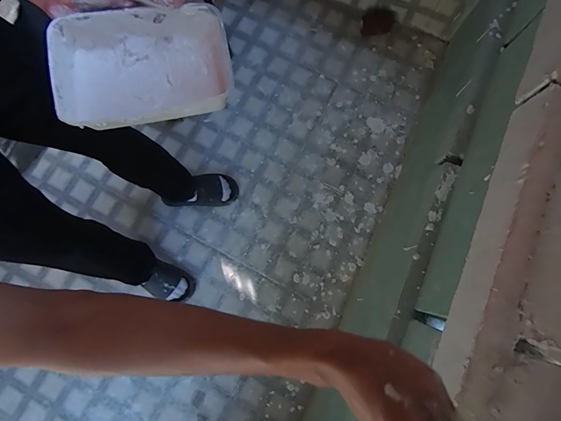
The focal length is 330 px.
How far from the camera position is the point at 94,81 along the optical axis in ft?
1.151

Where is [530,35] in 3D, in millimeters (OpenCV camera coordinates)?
(519, -363, 669)

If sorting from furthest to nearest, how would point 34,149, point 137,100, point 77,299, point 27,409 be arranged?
point 34,149, point 27,409, point 137,100, point 77,299

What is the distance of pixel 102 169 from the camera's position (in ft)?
4.057

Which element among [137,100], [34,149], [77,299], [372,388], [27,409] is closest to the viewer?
[372,388]

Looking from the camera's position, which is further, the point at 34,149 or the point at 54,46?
the point at 34,149

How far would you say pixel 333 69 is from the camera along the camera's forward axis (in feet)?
4.294

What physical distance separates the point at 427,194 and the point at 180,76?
3.317 feet

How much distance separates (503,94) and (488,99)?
0.115 ft

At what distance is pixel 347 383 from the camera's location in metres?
0.265

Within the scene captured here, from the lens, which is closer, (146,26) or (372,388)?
(372,388)

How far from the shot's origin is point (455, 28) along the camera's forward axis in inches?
48.36

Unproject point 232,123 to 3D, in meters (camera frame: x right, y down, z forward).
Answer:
(-0.183, -0.337, 1.275)

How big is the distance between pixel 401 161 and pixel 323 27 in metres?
0.632

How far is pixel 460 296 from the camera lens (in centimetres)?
43.8

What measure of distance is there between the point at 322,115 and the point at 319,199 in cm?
33.2

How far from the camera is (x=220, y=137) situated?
1.279 m

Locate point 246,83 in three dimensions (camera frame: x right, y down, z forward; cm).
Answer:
(-13.4, -50.2, 130.5)

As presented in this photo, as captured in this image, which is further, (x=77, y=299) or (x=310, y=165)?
(x=310, y=165)

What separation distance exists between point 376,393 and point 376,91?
4.099 ft

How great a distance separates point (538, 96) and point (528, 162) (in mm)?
113

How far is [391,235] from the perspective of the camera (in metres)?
1.165

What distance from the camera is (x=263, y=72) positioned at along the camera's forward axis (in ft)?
4.291
